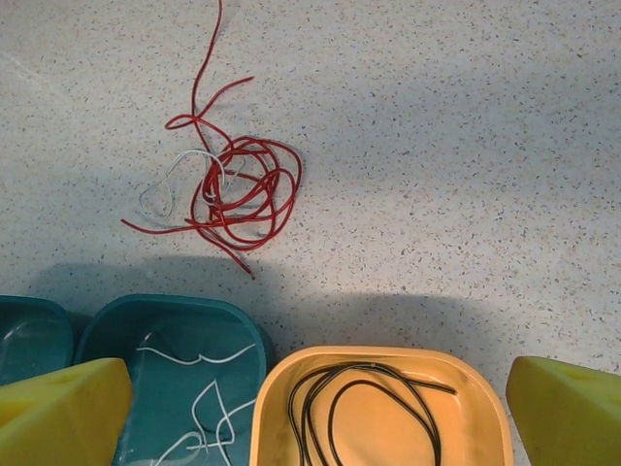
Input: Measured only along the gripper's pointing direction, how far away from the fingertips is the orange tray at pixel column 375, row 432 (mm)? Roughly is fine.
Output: Approximately 129 millimetres.
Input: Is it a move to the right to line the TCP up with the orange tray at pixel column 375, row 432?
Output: Yes.
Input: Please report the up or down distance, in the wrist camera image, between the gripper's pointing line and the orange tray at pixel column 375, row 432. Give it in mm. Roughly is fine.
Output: 195 millimetres down.
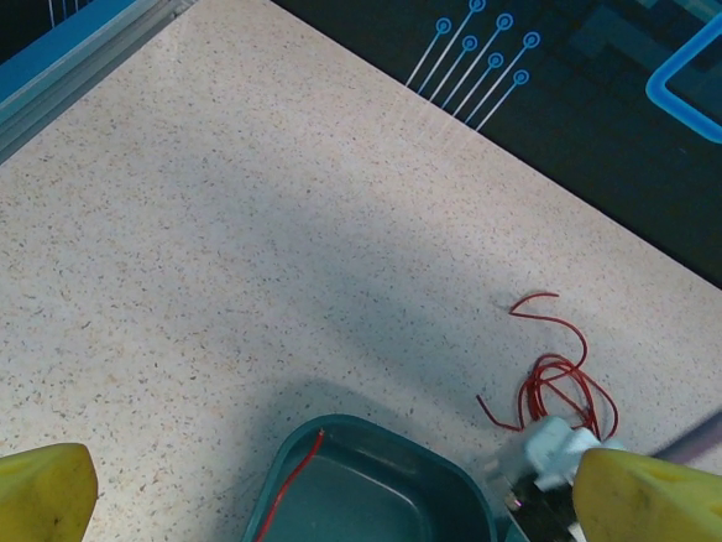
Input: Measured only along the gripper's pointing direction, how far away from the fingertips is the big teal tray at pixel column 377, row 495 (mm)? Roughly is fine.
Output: Approximately 191 millimetres.
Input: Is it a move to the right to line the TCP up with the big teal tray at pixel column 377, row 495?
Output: Yes.
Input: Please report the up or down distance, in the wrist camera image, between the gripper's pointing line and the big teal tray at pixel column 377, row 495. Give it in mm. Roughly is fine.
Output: 230 millimetres down.
